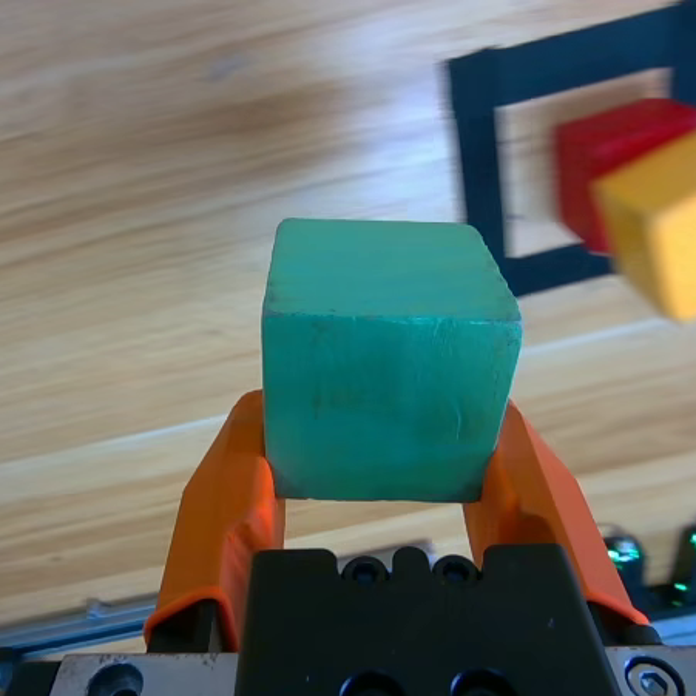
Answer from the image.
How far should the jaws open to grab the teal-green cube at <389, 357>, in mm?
Roughly 42 millimetres
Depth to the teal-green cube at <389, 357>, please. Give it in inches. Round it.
Roughly 4 inches
